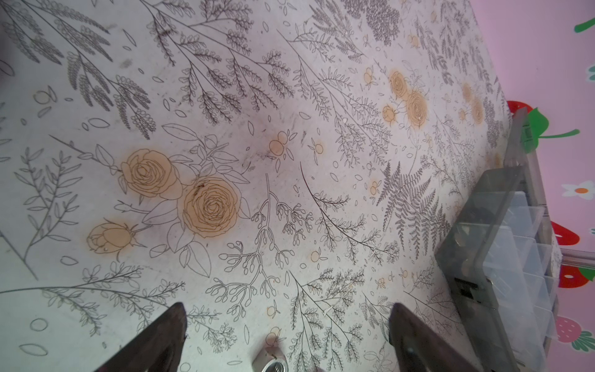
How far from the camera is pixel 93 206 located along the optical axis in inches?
4.55

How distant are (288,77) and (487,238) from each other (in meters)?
0.28

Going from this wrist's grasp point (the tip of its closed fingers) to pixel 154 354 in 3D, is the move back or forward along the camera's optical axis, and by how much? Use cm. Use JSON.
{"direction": "back", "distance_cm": 2.3}

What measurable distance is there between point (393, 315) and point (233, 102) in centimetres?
15.4

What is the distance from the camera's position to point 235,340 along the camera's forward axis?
0.15 m

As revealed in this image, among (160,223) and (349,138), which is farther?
(349,138)

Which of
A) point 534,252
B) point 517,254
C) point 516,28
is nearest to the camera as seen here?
point 517,254

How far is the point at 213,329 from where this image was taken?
0.477 feet

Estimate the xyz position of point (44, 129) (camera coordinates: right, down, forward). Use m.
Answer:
(-0.125, -0.032, 0.107)

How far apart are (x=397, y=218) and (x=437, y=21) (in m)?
0.26

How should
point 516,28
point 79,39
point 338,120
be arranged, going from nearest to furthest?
point 79,39
point 338,120
point 516,28

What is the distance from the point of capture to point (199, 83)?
14.2 cm

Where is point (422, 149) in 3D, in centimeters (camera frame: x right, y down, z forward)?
(17.0, -5.5, 26.6)

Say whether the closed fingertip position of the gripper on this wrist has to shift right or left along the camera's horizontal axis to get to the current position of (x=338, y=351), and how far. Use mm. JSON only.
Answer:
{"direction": "right", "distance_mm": 47}

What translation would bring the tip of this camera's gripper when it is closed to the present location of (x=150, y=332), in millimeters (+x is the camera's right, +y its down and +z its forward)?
(-50, -5, -19)

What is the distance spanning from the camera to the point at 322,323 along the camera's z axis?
0.19m

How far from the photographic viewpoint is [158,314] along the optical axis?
130 mm

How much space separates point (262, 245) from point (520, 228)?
37.3 centimetres

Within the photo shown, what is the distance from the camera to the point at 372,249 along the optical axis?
0.727ft

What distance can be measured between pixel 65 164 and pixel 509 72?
2.072 feet

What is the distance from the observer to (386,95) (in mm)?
233

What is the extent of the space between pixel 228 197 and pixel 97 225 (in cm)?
7.3

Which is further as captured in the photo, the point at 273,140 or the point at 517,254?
the point at 517,254

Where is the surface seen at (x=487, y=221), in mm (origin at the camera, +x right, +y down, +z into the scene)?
(254, 31, 267)

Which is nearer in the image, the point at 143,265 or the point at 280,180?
the point at 143,265

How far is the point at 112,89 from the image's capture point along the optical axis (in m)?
0.12

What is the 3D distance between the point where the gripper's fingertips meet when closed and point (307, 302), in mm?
97
